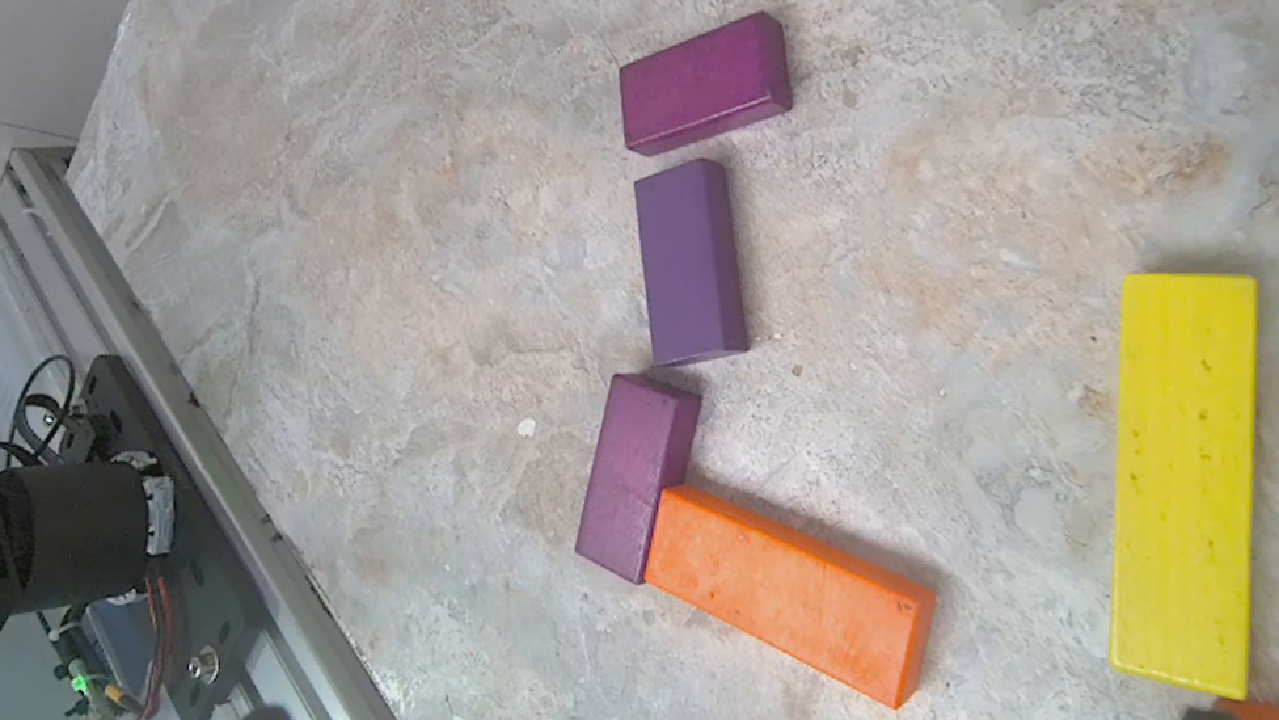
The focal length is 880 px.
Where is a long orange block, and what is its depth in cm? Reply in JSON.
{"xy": [785, 586], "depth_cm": 26.3}
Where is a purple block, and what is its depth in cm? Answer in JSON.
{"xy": [714, 84], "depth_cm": 29.9}
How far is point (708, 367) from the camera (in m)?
0.30
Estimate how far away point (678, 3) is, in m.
0.33
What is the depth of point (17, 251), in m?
0.60
